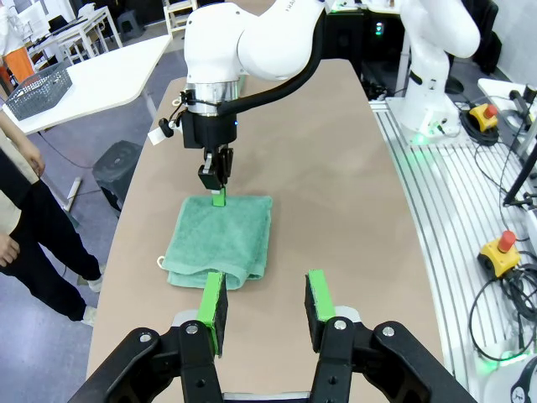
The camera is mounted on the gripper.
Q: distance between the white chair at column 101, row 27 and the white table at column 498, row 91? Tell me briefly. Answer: ~365.7 centimetres
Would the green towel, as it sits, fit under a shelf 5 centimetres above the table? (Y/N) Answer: Y
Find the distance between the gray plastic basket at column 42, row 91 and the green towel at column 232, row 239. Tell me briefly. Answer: Just about 109.2 centimetres.
